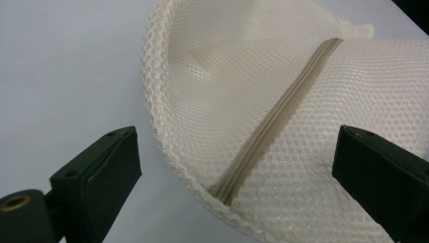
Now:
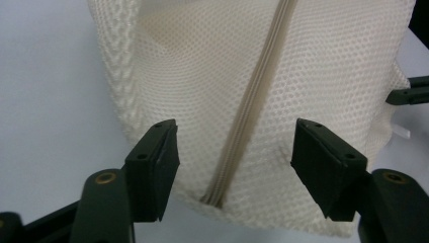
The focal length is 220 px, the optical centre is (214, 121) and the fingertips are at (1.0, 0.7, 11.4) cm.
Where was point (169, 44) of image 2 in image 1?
[214, 72]
